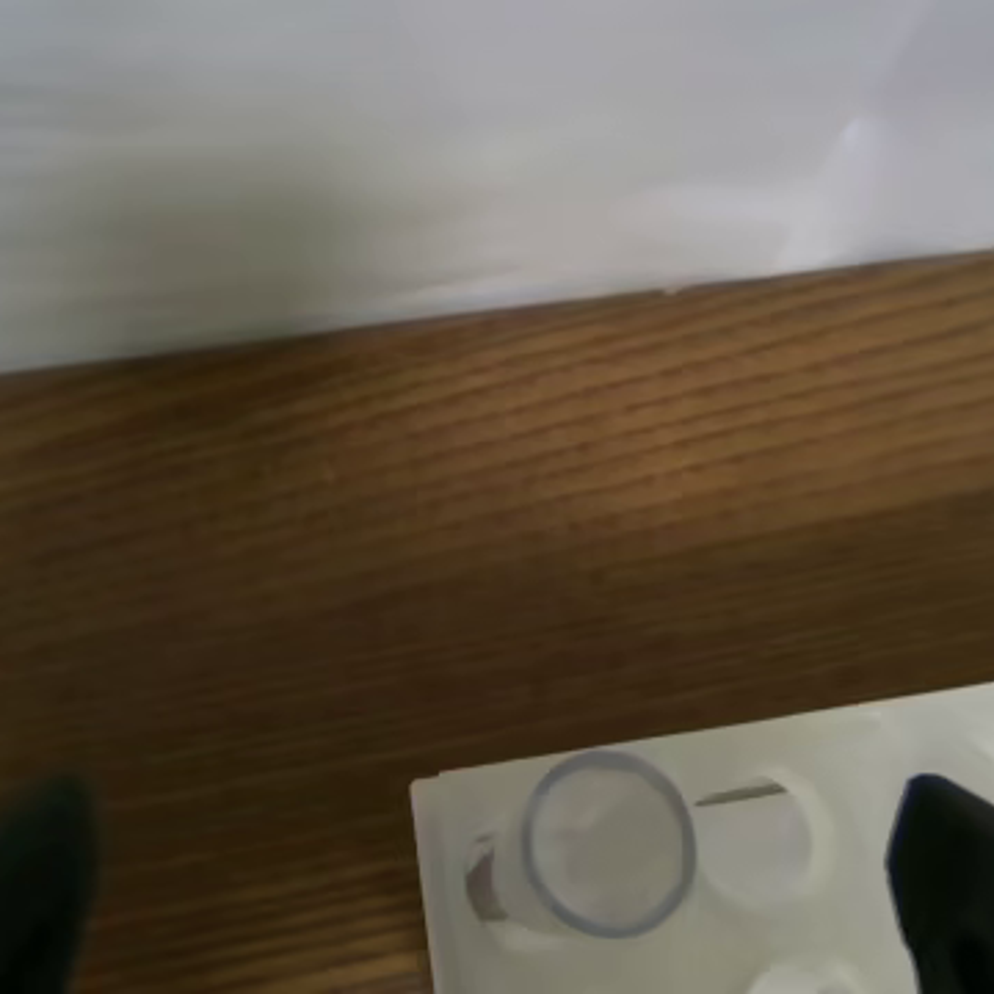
planar fingertip move to the white perforated plastic rack at column 650, row 868 ... right by 2.1 cm, down by 2.2 cm
the white perforated plastic rack at column 650, row 868 forward offset from fingertips along the tool axis ... 1.5 cm
